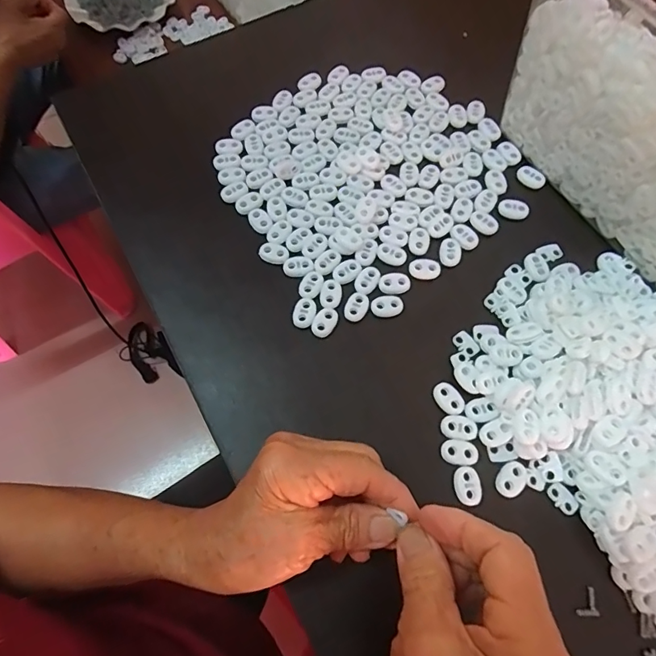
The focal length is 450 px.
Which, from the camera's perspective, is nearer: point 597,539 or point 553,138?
point 597,539

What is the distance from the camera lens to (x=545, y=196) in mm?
373

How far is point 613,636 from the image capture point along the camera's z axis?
0.848 feet

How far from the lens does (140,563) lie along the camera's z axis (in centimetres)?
24.2

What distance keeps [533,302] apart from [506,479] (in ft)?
0.395

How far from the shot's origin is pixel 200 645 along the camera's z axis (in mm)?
311

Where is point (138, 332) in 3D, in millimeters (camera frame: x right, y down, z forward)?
(-467, 10, 1082)

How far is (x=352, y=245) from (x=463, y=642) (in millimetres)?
244

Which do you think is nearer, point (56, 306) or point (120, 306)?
point (120, 306)

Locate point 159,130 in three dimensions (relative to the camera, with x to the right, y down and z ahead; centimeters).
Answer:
(-14.1, -16.5, 36.6)

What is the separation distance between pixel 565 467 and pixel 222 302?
256 mm

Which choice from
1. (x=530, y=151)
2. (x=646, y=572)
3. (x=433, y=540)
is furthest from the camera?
(x=530, y=151)

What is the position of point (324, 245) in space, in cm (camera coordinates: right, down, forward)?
(-0.3, -6.3, 34.0)

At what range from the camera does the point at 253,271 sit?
33.8 cm

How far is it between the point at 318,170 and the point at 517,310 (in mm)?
188

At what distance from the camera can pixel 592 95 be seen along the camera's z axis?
30.0cm

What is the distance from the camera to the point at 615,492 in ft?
0.872

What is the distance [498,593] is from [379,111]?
1.183 feet

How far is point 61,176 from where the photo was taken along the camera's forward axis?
0.786 meters

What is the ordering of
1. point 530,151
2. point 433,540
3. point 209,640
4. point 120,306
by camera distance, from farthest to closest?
1. point 120,306
2. point 530,151
3. point 209,640
4. point 433,540

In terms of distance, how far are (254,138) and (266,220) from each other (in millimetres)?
84

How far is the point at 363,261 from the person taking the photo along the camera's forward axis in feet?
1.100

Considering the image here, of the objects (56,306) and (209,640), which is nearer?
(209,640)
